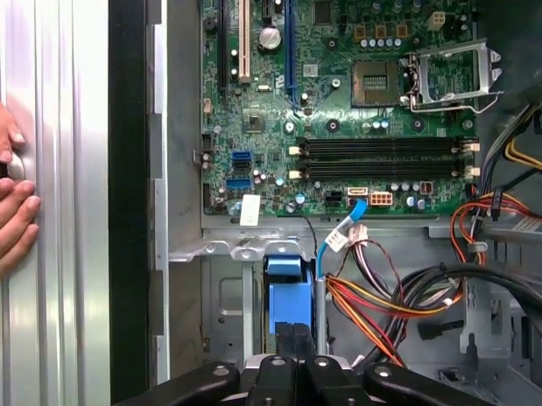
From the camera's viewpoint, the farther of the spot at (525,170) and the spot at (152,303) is the spot at (525,170).
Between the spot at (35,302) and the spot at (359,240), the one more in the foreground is the spot at (359,240).
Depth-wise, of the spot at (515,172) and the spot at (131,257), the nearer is the spot at (131,257).
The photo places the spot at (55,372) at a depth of 34.4 centimeters.
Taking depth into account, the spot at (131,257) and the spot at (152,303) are 2.4 centimeters apart.
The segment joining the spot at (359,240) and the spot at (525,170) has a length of 16.8 centimeters.
